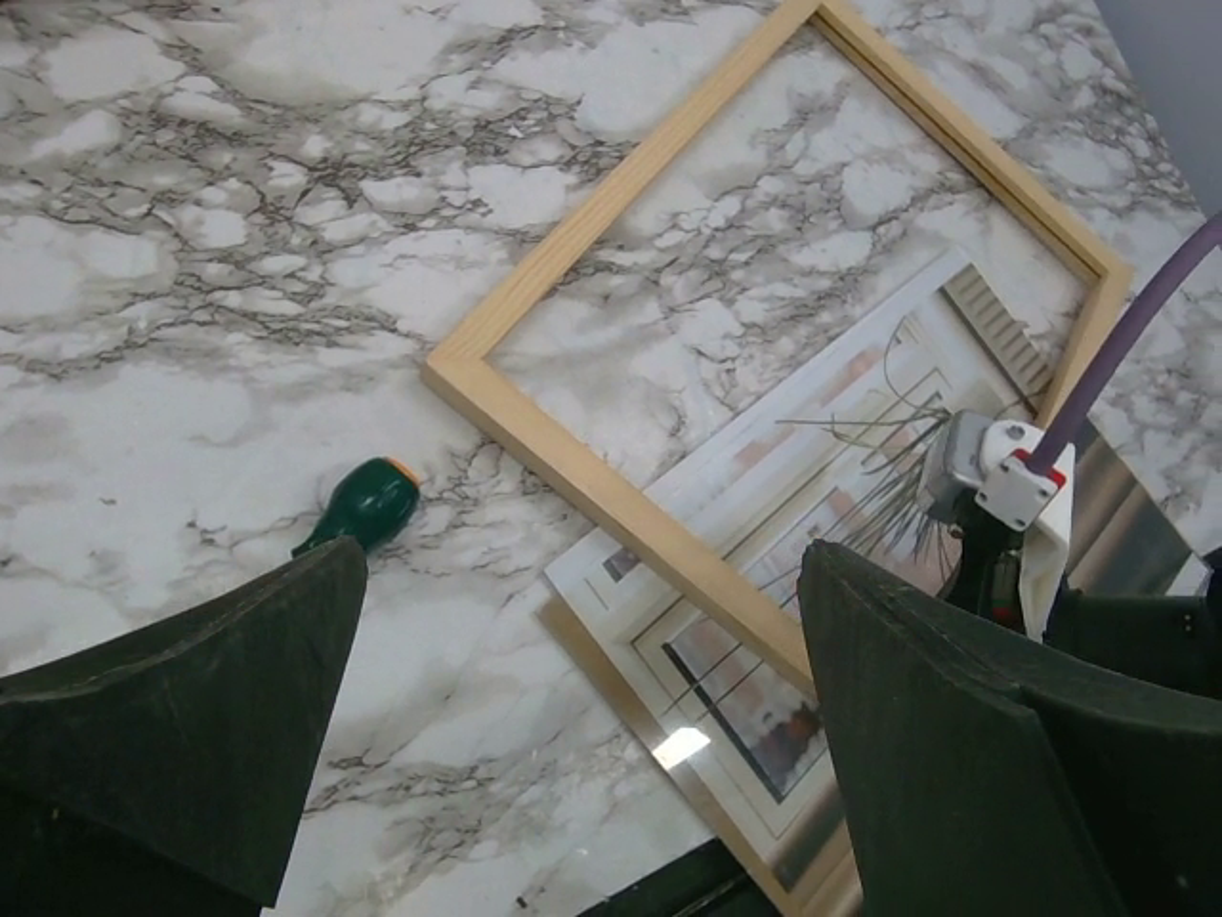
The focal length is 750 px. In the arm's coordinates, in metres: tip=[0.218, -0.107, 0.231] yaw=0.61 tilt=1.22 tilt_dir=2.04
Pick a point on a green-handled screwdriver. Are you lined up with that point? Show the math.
Green-handled screwdriver: at (371, 505)
Going straight down, the gripper lands at: (434, 650)
Offset right in the picture ≈ -0.035 m
Offset up in the picture ≈ 0.058 m
Picture right, in the arm's axes = (cos(yaw), sin(yaw)) = (cos(0.61), sin(0.61)) = (0.820, 0.573)
Picture up, in the arm's axes = (-sin(yaw), cos(yaw)) = (-0.573, 0.820)
Move = offset right × picture right + offset up × picture up = -0.035 × (0.820, 0.573) + 0.058 × (-0.573, 0.820) = (-0.062, 0.028) m
Goal = tip + move = (0.218, -0.107) + (-0.062, 0.028) = (0.156, -0.079) m
Length of the move = √((-0.062)² + 0.028²) = 0.068 m
Lined up (within 0.02 m)? 0.068 ≥ 0.02, so no
